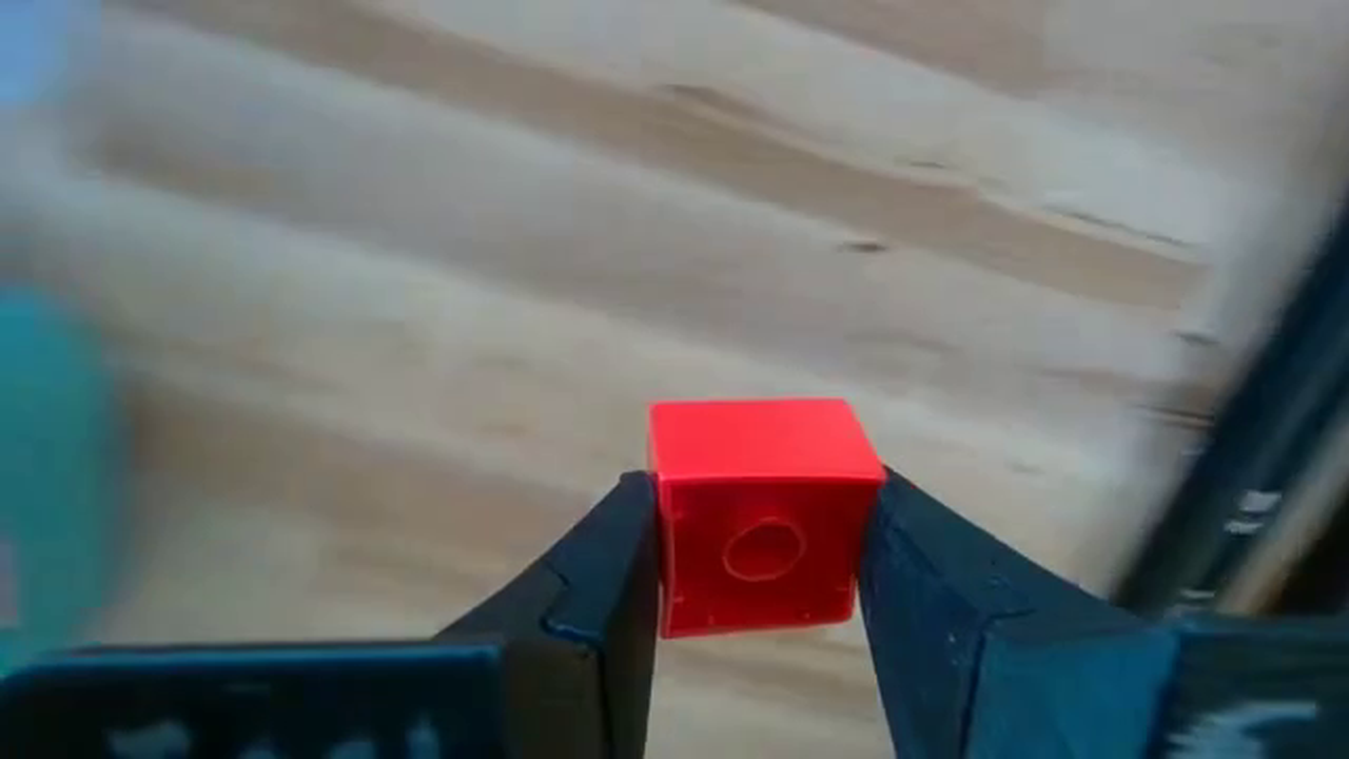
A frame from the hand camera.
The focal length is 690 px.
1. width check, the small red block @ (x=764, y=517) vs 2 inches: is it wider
No
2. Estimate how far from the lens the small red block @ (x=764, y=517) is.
3.7 inches
